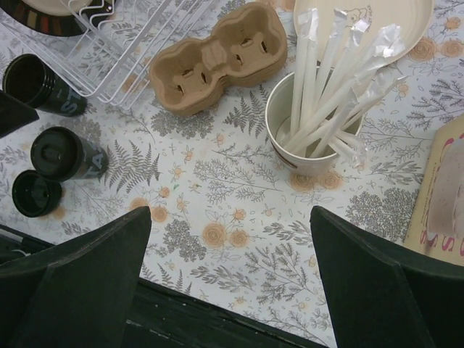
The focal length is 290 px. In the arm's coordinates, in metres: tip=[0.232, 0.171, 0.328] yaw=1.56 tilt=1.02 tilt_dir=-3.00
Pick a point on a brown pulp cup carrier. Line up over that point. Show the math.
Brown pulp cup carrier: pixel (243, 51)
Where the gripper would land: (280, 215)
Error right in the image ≈ -0.049 m
Error up in the image ≈ 0.262 m
Image right, in the arm's axes = (cos(yaw), sin(yaw)) = (cos(1.56), sin(1.56)) = (0.011, 1.000)
Image up, in the arm's axes = (-sin(yaw), cos(yaw)) = (-1.000, 0.011)
Move = error right · image right + error up · image up = -0.049 · (0.011, 1.000) + 0.262 · (-1.000, 0.011) = (-0.263, -0.046) m
New position = tip + move = (0.232, 0.171) + (-0.263, -0.046) = (-0.031, 0.125) m
Distance to move = √((-0.263)² + (-0.046)²) = 0.267 m
Lined up before moving (within 0.02 m)? 0.267 ≥ 0.02, so no
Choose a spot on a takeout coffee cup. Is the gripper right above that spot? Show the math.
Takeout coffee cup: pixel (279, 101)
Where the gripper would land: (280, 215)
Error right in the image ≈ 0.011 m
Error up in the image ≈ 0.144 m
Image right, in the arm's axes = (cos(yaw), sin(yaw)) = (cos(1.56), sin(1.56)) = (0.011, 1.000)
Image up, in the arm's axes = (-sin(yaw), cos(yaw)) = (-1.000, 0.011)
Move = error right · image right + error up · image up = 0.011 · (0.011, 1.000) + 0.144 · (-1.000, 0.011) = (-0.144, 0.013) m
New position = tip + move = (0.232, 0.171) + (-0.144, 0.013) = (0.088, 0.184) m
Distance to move = √((-0.144)² + 0.013²) = 0.145 m
Lined up (within 0.02 m)? 0.145 ≥ 0.02, so no
